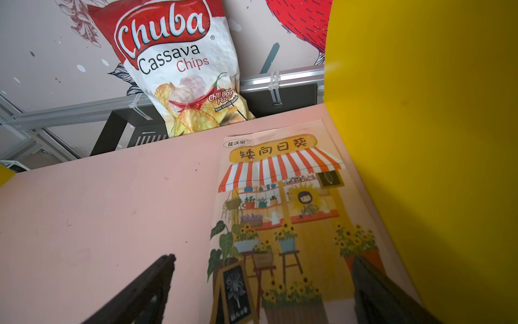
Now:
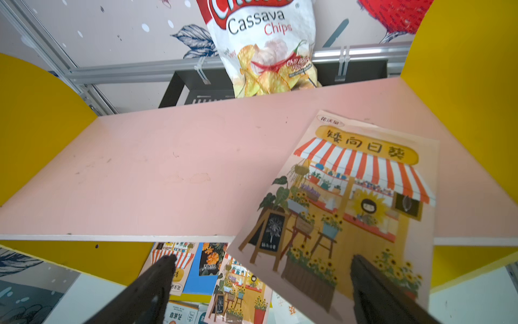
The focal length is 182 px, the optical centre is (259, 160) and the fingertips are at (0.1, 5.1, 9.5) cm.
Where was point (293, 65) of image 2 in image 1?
[217, 99]
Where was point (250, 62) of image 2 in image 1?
[168, 102]
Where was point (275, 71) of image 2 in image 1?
[197, 108]
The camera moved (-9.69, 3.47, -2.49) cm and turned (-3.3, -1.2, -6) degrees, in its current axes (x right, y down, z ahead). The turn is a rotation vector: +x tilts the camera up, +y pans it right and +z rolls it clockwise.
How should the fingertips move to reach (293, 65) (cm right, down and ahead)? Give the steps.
Match in image 1: (217, 99)
Lens distortion: small
With the camera's turn undone = (217, 99) rotated by (3.3, 1.2, 6) degrees = (227, 83)
Disparity in x = 227 - 293 = -66 px
Pixels from centre = 227 - 259 = -32 px
Depth = (focal length * move right - pixels from centre * move ahead) / disparity = (182 * (-9.69) - (-32) * (-2.49)) / (-66) = (-1763.58 - 79.68) / (-66) = -1843.26 / (-66) = 27.9 cm
Right of the camera ~ 5.1 cm
Down from the camera ~ -13.5 cm
Offset = (right, down, depth) - fingertips = (5.1, -13.5, 27.9) - (0.1, 5.1, 9.5) = (5.0, -18.6, 18.4) cm
Between the fingers? no
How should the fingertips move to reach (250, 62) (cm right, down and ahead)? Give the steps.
Match in image 1: (168, 102)
Lens distortion: small
With the camera's turn undone = (168, 102) rotated by (3.3, 1.2, 6) degrees = (178, 82)
Disparity in x = 178 - 250 = -72 px
Pixels from centre = 178 - 259 = -81 px
Depth = (focal length * move right - pixels from centre * move ahead) / disparity = (182 * (-9.69) - (-81) * (-2.49)) / (-72) = (-1763.58 - 201.69) / (-72) = -1965.27 / (-72) = 27.3 cm
Right of the camera ~ -1.4 cm
Down from the camera ~ -13.6 cm
Offset = (right, down, depth) - fingertips = (-1.4, -13.6, 27.3) - (0.1, 5.1, 9.5) = (-1.5, -18.7, 17.8) cm
Between the fingers? no
